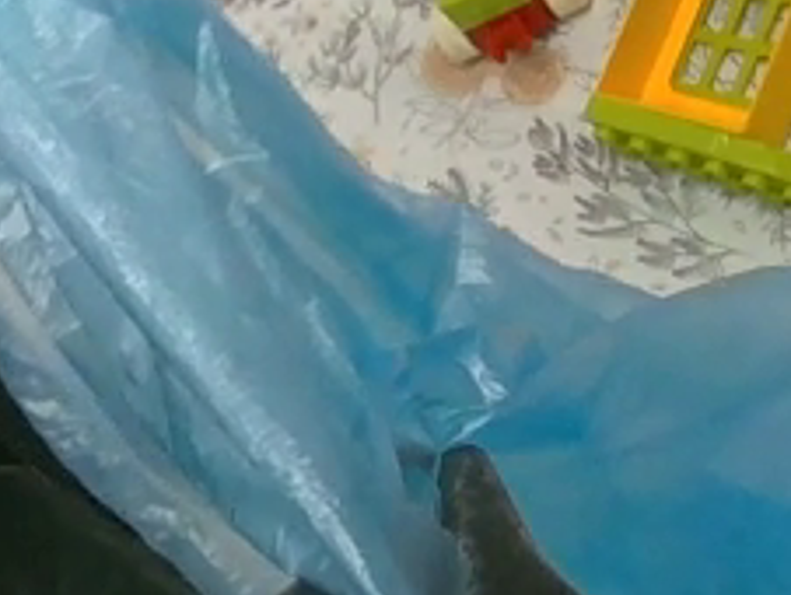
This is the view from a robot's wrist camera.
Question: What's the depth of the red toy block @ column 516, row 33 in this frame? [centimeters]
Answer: 55.3 cm

